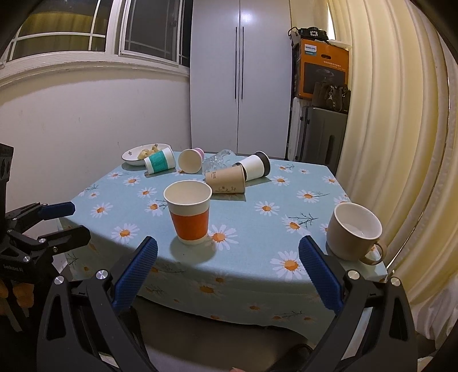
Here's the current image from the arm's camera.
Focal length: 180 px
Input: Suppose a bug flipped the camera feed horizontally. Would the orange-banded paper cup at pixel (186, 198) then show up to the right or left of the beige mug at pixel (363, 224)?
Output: Right
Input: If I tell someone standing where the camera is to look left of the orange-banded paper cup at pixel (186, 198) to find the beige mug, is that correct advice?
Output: No
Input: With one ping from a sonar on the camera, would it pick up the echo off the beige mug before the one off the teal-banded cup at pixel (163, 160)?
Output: Yes
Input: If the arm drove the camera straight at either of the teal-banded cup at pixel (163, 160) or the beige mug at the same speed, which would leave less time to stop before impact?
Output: The beige mug
